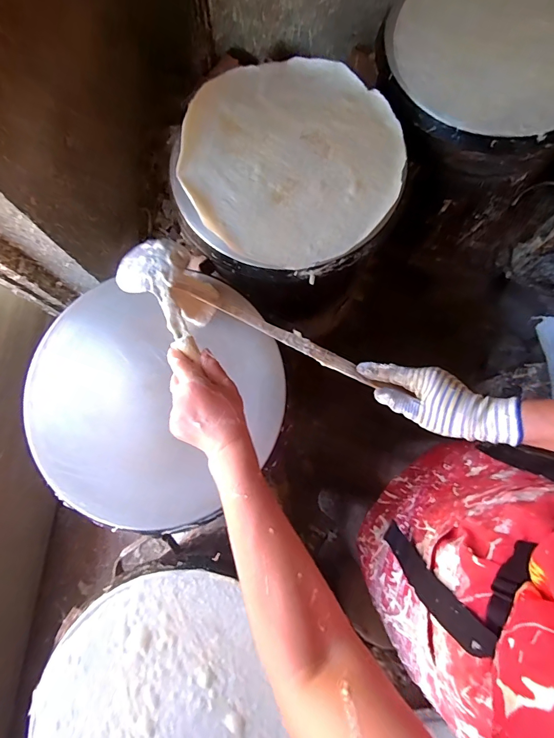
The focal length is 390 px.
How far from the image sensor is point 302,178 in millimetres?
609

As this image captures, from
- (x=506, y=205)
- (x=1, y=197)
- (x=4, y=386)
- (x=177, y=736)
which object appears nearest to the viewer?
(x=177, y=736)

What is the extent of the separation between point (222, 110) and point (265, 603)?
0.706 meters

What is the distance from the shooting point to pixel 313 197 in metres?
0.603

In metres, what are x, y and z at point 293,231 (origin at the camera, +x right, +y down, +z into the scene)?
(0.025, -0.209, 0.595)

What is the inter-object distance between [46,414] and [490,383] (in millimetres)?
1180

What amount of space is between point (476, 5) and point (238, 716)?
112.9 cm

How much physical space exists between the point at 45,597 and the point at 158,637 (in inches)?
45.29

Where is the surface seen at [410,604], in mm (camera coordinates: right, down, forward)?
(174, 307, 509)

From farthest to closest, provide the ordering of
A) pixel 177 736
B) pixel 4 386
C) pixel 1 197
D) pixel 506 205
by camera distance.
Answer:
pixel 4 386
pixel 506 205
pixel 1 197
pixel 177 736

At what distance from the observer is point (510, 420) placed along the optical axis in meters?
0.411

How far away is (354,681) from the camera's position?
255 millimetres

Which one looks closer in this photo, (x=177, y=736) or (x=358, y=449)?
(x=177, y=736)

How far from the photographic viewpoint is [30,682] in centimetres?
137.4

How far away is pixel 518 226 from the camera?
1013 mm

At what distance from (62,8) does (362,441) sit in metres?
1.310

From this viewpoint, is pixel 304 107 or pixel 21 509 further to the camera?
pixel 21 509

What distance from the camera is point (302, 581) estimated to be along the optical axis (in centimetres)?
32.5

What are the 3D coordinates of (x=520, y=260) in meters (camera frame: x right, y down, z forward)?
(0.659, -0.295, 1.058)

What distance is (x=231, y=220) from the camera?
0.604m

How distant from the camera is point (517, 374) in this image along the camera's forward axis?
105.3cm

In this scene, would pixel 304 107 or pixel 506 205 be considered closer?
pixel 304 107

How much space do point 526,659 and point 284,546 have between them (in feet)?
0.593
